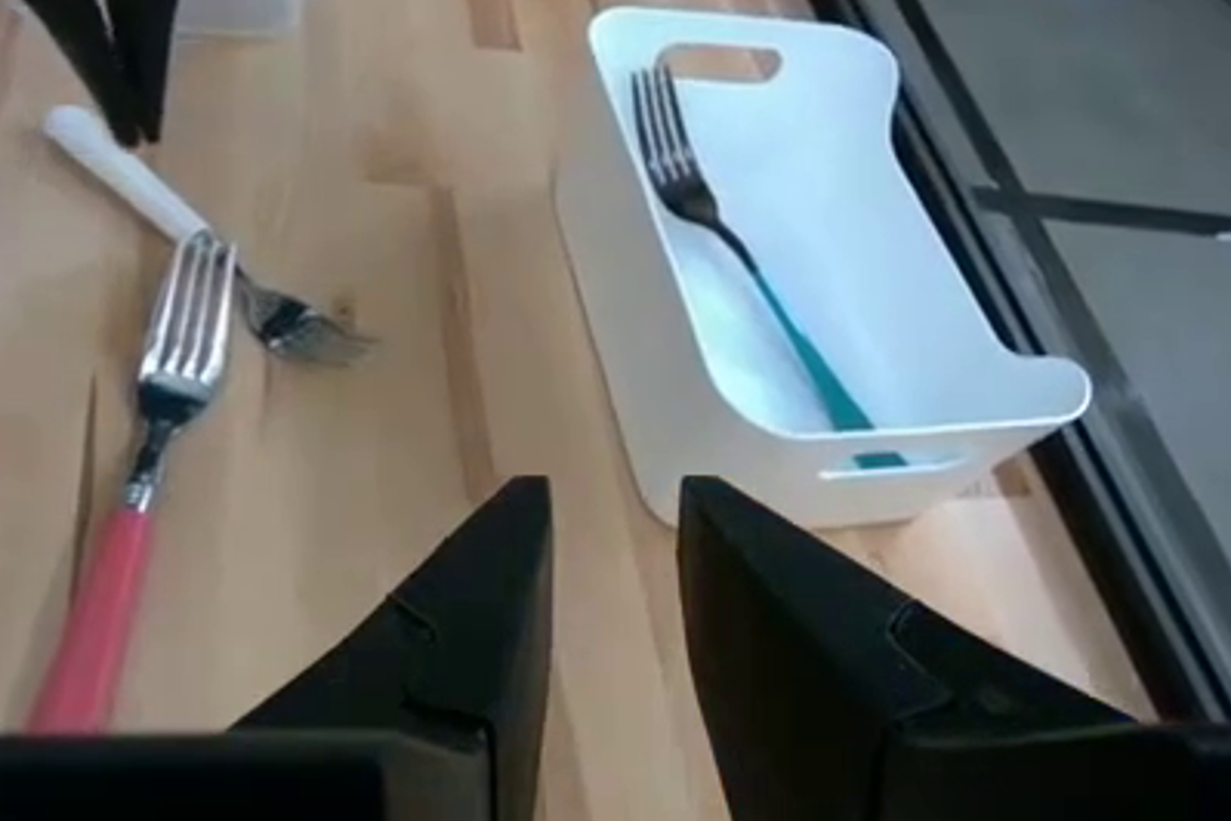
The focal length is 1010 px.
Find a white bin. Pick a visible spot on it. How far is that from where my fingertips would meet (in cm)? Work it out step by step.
Where the fingertips would meet: at (638, 524), depth ≈ 10.9 cm
White bin: at (914, 396), depth ≈ 39.4 cm
Forward = object depth - fingertip depth = 39.4 - 10.9 = 28.5 cm
Right of the fingertips ≈ 13.7 cm
Down from the fingertips ≈ -0.1 cm
Distance = √(forward² + right² + down²) = √(28.5² + 13.7² + (-0.1)²) = 31.6 cm
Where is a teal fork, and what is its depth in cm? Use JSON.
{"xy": [748, 273], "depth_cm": 41.4}
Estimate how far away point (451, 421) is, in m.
0.353
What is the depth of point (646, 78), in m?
0.408
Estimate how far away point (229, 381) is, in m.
0.341
